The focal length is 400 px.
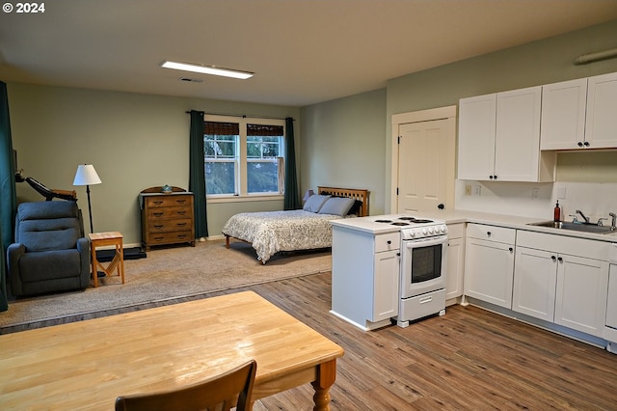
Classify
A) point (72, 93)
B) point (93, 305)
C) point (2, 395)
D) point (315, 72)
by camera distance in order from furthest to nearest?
point (72, 93)
point (315, 72)
point (93, 305)
point (2, 395)

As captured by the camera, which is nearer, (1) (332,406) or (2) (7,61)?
(1) (332,406)

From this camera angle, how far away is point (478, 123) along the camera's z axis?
13.1ft

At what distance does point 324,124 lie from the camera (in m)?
7.61

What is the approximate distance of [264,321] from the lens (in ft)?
5.19

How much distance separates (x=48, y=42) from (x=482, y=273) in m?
4.70

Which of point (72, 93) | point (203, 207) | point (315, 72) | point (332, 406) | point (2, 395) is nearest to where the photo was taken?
point (2, 395)

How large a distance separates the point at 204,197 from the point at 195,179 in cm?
36

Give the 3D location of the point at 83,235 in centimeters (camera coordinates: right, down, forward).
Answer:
(-293, 40, 516)

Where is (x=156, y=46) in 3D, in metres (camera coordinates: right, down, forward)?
(-1.52, -1.58, 3.96)

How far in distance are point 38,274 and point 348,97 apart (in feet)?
17.1

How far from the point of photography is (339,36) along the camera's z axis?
144 inches

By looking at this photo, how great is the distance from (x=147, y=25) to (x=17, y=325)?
2.87 metres

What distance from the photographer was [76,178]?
17.1 ft

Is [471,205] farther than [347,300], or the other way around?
[471,205]

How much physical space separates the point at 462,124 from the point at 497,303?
1.81m

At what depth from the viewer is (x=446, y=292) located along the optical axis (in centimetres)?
381

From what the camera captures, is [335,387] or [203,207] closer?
[335,387]

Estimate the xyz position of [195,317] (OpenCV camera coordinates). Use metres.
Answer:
(-0.47, 0.46, 1.63)

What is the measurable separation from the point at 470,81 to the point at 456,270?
6.89 ft

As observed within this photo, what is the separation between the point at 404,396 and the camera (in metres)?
2.43

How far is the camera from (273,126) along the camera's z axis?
26.5 feet

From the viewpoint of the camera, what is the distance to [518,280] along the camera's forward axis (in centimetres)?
344
